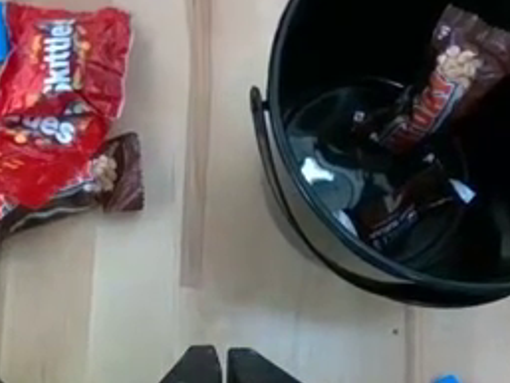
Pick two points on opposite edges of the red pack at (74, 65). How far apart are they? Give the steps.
True span ≈ 6.1 cm
Endpoints: (7, 62), (126, 69)
Span in the image = √((126 - 7)² + (69 - 62)²) = 119 px
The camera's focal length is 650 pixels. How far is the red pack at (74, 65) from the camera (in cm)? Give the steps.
Depth = focal length · true span / span in the image = 650 · 6.1 / 119 = 33.3 cm
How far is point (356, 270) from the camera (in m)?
0.24
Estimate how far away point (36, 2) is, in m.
0.35
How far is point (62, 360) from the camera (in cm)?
32.4
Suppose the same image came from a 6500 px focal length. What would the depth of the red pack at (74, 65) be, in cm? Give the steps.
Depth = focal length · true span / span in the image = 6500 · 6.1 / 119 = 333.2 cm
